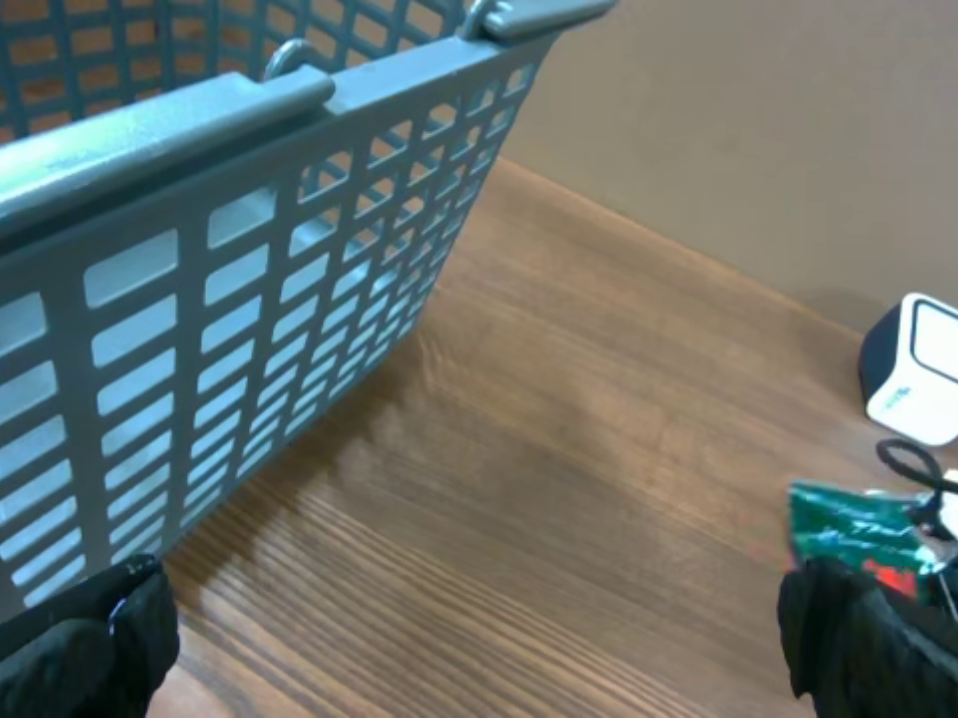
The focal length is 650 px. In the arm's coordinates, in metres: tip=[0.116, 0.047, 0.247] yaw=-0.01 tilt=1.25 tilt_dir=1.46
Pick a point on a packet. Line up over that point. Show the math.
Packet: pixel (857, 529)
Where the gripper would land: below the picture
Error right in the picture ≈ 0.343 m
Error up in the picture ≈ 0.191 m
Picture right, in the arm's axes = (cos(yaw), sin(yaw)) = (cos(-0.01), sin(-0.01)) = (1.000, -0.010)
Picture up, in the arm's axes = (-sin(yaw), cos(yaw)) = (0.010, 1.000)
Move = error right · picture right + error up · picture up = 0.343 · (1.000, -0.010) + 0.191 · (0.010, 1.000) = (0.345, 0.188) m
New position = tip + move = (0.116, 0.047) + (0.345, 0.188) = (0.461, 0.235) m
Length of the move = √(0.345² + 0.188²) = 0.393 m
Lined up already (within 0.02 m)? 0.393 ≥ 0.02, so no
